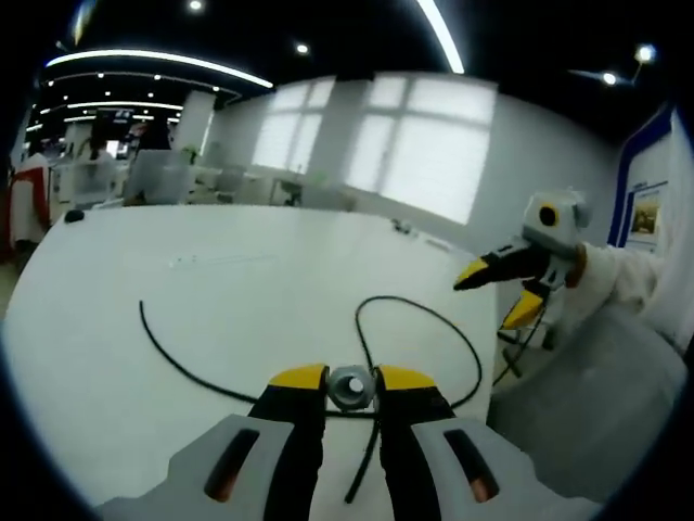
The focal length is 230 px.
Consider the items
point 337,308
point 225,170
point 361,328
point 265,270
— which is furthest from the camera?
point 225,170

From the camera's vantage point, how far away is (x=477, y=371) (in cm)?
32.3

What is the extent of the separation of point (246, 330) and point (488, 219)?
2.334 metres

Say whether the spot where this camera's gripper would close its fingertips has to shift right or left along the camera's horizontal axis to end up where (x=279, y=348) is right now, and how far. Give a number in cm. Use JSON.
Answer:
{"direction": "left", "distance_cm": 9.8}

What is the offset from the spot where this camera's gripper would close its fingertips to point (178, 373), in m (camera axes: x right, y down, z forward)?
(-0.193, 0.065, 0.062)

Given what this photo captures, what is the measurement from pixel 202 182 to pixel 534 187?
5028mm

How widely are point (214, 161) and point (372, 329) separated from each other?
6015 mm

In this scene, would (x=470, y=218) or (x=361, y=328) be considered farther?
(x=470, y=218)

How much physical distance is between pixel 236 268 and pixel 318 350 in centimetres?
27.0

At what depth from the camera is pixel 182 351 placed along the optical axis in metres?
0.209

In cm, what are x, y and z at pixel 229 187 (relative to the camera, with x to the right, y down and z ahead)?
(-146.5, -90.1, 239.9)

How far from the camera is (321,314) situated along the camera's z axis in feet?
1.275

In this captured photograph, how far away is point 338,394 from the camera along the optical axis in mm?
88

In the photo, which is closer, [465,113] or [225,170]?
[465,113]

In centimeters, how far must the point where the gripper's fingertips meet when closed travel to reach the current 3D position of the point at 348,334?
24.7

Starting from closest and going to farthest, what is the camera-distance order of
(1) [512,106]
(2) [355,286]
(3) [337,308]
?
1. (3) [337,308]
2. (2) [355,286]
3. (1) [512,106]

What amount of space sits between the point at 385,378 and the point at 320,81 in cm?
391.5

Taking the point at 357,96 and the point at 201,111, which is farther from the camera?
the point at 201,111

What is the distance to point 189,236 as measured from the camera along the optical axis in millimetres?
525

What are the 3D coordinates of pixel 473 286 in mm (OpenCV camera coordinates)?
(128, 25, 213)

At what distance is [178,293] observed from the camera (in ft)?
0.987

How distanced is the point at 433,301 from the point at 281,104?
414.7 cm

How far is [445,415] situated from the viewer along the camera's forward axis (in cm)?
5.7

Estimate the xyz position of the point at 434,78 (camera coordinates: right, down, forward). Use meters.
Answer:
(0.994, -2.164, 1.934)

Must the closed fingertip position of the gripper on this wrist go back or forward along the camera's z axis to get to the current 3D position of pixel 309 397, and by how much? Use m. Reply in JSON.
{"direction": "back", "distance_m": 0.044}

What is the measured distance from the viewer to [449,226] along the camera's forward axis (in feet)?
7.232

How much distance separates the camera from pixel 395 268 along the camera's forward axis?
0.748m
